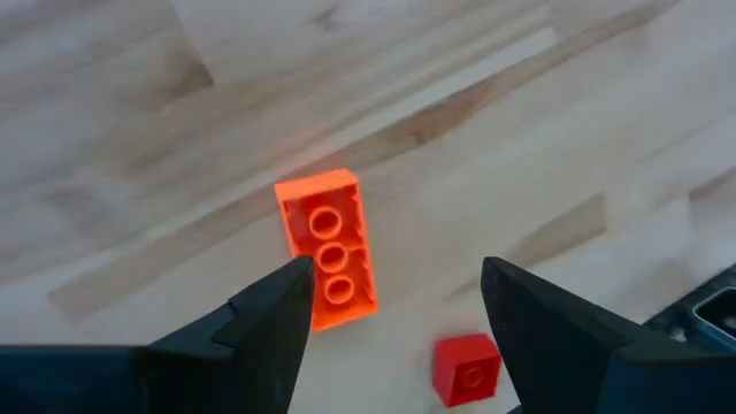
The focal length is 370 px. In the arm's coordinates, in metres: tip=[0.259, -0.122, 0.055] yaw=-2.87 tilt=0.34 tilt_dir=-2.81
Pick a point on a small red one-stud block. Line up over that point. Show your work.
Small red one-stud block: at (466, 363)
Going straight down, the gripper lands at: (354, 219)
Error right in the image ≈ 0.064 m
Error up in the image ≈ -0.092 m
Image right, in the arm's axes = (cos(yaw), sin(yaw)) = (cos(-2.87), sin(-2.87)) = (-0.963, -0.268)
Image up, in the arm's axes = (-sin(yaw), cos(yaw)) = (0.268, -0.963)
Move = error right × image right + error up × image up = 0.064 × (-0.963, -0.268) + (-0.092) × (0.268, -0.963) = (-0.086, 0.071) m
New position = tip + move = (0.259, -0.122) + (-0.086, 0.071) = (0.173, -0.051) m
Length of the move = √((-0.086)² + 0.071²) = 0.112 m
Already lined up (within 0.02 m)? 0.112 ≥ 0.02, so no
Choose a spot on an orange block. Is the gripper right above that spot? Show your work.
Orange block: at (320, 202)
Going straight down, the gripper lands at: (354, 219)
Error right in the image ≈ -0.013 m
Error up in the image ≈ 0.008 m
Image right, in the arm's axes = (cos(yaw), sin(yaw)) = (cos(-2.87), sin(-2.87)) = (-0.963, -0.268)
Image up, in the arm's axes = (-sin(yaw), cos(yaw)) = (0.268, -0.963)
Move = error right × image right + error up × image up = -0.013 × (-0.963, -0.268) + 0.008 × (0.268, -0.963) = (0.015, -0.004) m
New position = tip + move = (0.259, -0.122) + (0.015, -0.004) = (0.274, -0.126) m
Length of the move = √(0.015² + (-0.004)²) = 0.016 m
Lined up (within 0.02 m)? 0.016 < 0.02, so yes
